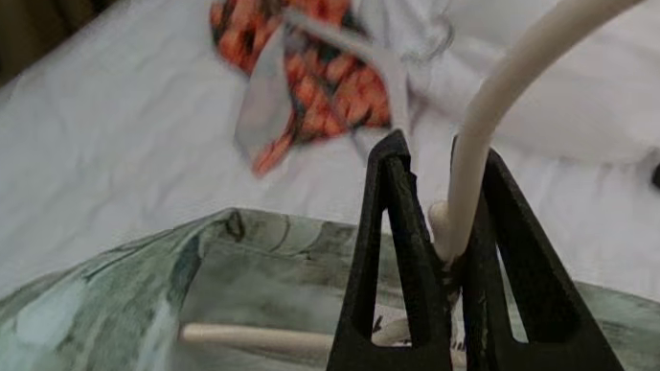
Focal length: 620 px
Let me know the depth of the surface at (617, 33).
around 0.851 m
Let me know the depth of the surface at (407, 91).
around 1.002 m
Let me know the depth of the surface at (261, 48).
around 1.088 m
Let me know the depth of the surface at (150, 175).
around 0.975 m
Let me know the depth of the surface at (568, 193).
around 0.969 m
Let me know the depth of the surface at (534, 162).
around 1.003 m
